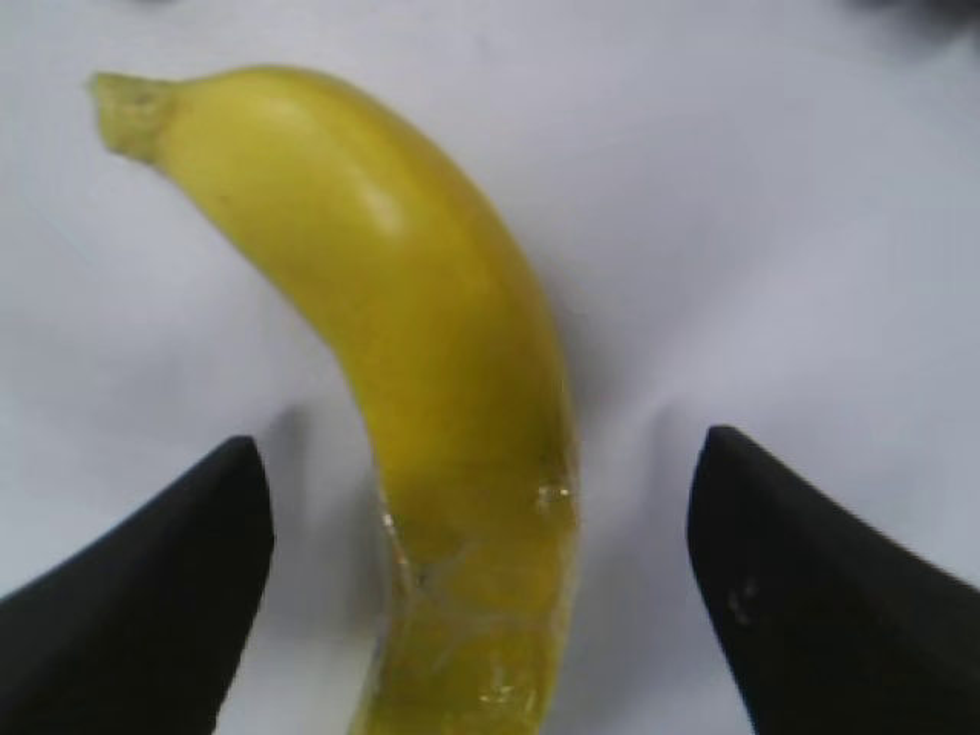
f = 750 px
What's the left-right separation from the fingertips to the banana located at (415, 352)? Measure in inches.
From here, 0.4 inches to the left.

